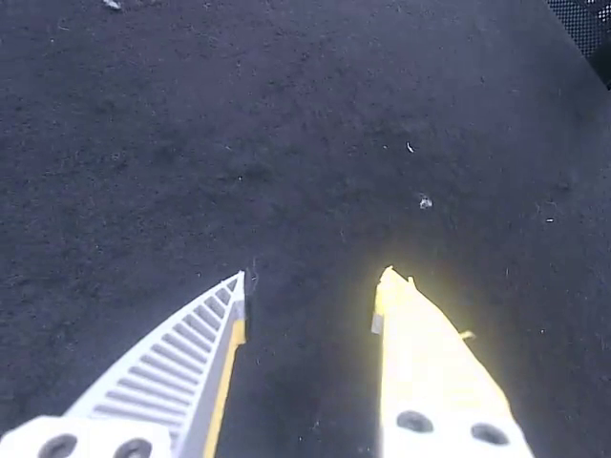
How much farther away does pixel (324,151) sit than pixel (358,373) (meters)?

about 0.038 metres

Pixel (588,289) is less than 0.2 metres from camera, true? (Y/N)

N

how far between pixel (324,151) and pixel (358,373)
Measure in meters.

about 0.126 metres

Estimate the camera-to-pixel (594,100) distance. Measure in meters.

about 0.376 metres

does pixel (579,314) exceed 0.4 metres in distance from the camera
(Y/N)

N

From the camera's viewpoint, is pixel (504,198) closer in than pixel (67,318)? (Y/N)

N

